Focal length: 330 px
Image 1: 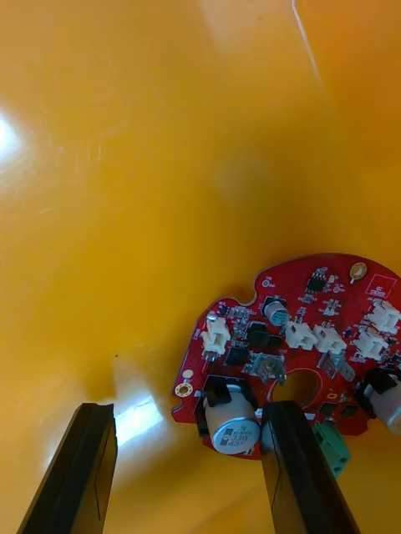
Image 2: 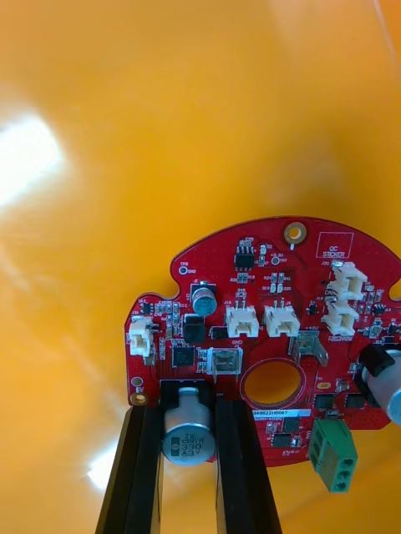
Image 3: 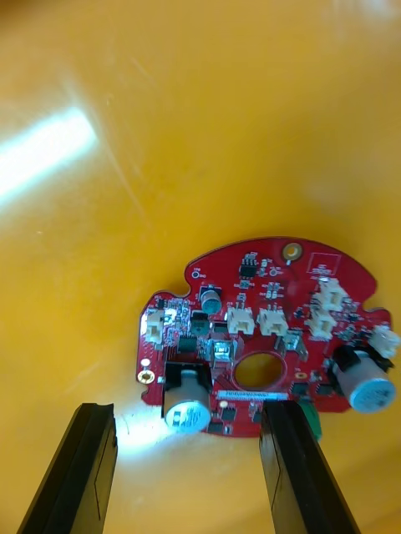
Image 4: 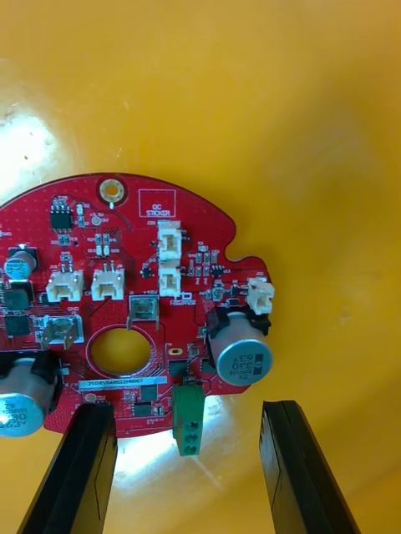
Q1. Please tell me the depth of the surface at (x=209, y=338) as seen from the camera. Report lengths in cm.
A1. Looks like 9.5 cm.

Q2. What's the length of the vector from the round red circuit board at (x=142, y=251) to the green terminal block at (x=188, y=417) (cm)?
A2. Close to 5.5 cm.

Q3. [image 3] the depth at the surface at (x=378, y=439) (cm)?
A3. 14.6 cm from the camera.

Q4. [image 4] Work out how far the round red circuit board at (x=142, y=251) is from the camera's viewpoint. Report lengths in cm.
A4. 9.0 cm.

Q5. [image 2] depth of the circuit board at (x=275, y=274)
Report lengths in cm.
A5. 9.8 cm from the camera.

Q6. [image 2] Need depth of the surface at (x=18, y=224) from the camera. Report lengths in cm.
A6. I'd estimate 10.8 cm.

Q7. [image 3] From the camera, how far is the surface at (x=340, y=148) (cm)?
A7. 11.1 cm or so.

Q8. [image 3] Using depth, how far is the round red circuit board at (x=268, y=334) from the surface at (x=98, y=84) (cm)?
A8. The distance is about 9.6 cm.

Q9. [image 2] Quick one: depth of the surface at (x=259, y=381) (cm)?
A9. The camera is 11.0 cm from the surface at (x=259, y=381).

